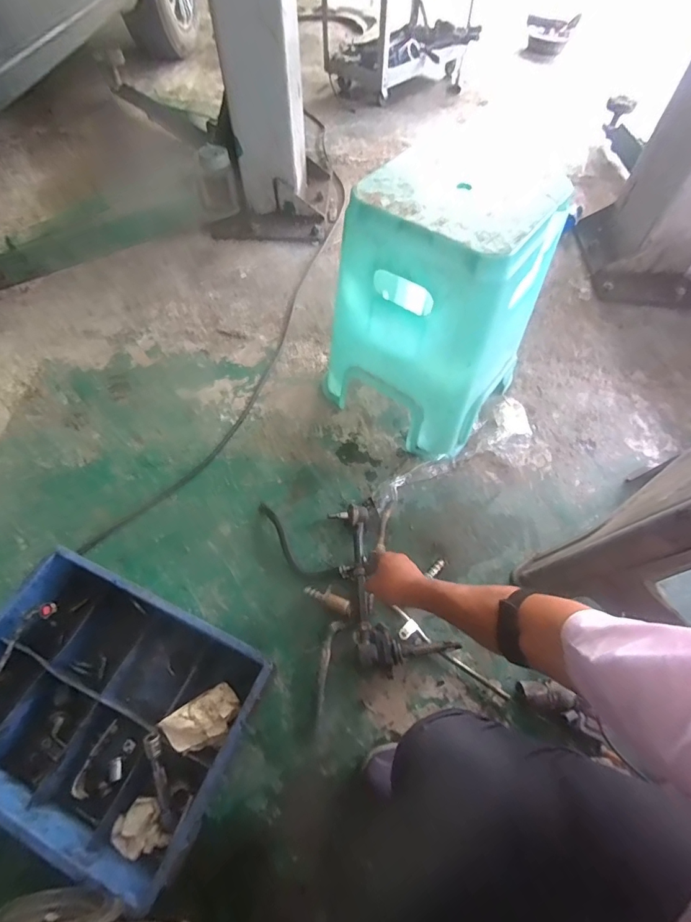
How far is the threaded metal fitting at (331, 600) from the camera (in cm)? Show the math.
Endpoints: (304, 588), (351, 614)
Real span ≈ 9.9 cm
Span in the image = sqrt((351 - 304)^2 + (614 - 588)^2) = 54 px
Focal length ≈ 430 px
Depth = focal length * real span / span in the image = 430 * 9.9 / 54 = 78.8 cm
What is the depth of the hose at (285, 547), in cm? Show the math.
Endpoints: (258, 507), (340, 577)
Real span ≈ 21.0 cm
Span in the image = sqrt((340 - 258)^2 + (577 - 507)^2) = 108 px
Depth = focal length * real span / span in the image = 430 * 21.0 / 108 = 83.6 cm
